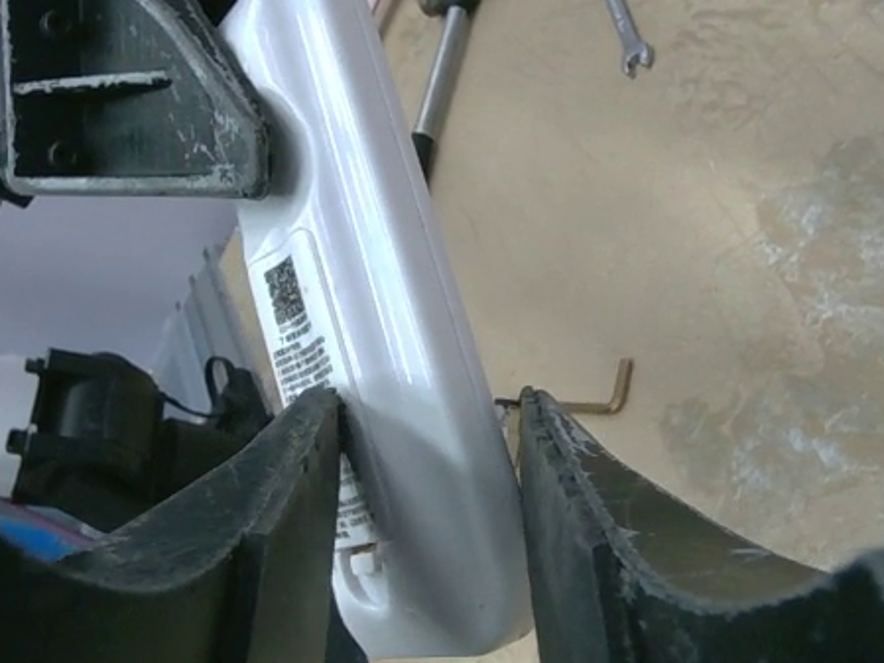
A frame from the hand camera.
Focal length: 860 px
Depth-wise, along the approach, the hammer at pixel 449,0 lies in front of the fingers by 40 centimetres.
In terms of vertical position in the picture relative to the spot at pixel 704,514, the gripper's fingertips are further up.
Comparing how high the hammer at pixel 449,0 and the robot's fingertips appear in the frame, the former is higher.
